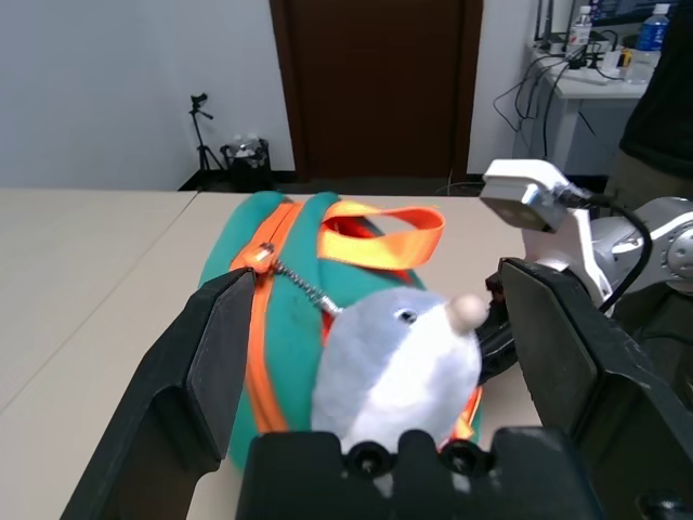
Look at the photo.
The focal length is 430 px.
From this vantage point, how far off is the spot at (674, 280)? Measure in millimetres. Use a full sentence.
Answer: Along the camera's viewing axis, the spot at (674, 280) is 301 mm out.
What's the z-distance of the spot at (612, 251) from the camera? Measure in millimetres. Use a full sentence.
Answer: The spot at (612, 251) sits 294 mm from the camera.
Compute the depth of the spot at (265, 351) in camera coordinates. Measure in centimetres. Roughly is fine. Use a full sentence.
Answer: The camera sees the spot at (265, 351) at a depth of 19 cm.
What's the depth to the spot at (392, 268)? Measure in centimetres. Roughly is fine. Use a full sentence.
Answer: The range from the camera to the spot at (392, 268) is 22 cm.
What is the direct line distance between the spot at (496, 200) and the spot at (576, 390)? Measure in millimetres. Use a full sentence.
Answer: Measured point to point, the spot at (496, 200) and the spot at (576, 390) are 195 mm apart.
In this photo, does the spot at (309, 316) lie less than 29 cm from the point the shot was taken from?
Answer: Yes
